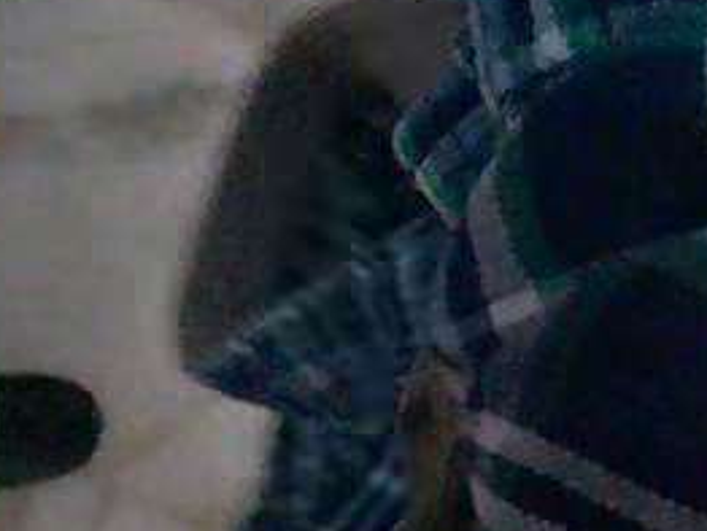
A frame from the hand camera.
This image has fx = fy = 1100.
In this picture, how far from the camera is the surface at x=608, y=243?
6.5 centimetres.
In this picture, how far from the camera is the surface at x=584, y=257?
6.5 centimetres.
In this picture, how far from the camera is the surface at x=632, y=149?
6.6 centimetres.
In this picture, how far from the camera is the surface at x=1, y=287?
70.1 centimetres.
